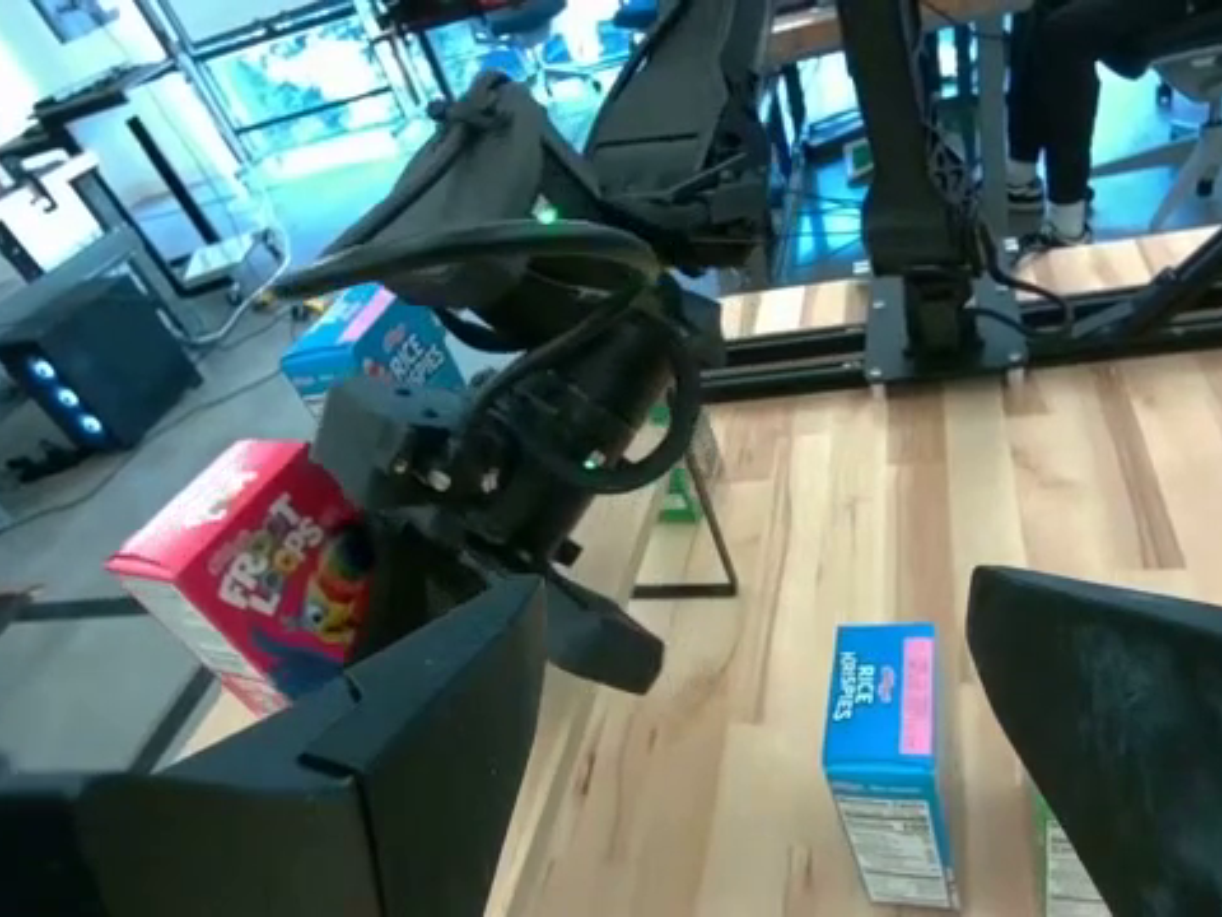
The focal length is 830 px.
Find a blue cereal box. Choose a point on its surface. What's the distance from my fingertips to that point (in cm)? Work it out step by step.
Where the fingertips would meet: at (753, 612), depth ≈ 11.0 cm
Blue cereal box: at (882, 742), depth ≈ 33.3 cm
Forward = object depth - fingertip depth = 33.3 - 11.0 = 22.3 cm
Right of the fingertips ≈ 7.3 cm
Down from the fingertips ≈ 9.2 cm
Straight-line distance = √(forward² + right² + down²) = √(22.3² + 7.3² + 9.2²) = 25.2 cm
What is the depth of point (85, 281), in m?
3.598
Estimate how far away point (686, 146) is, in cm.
35.2
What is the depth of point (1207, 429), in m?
0.584
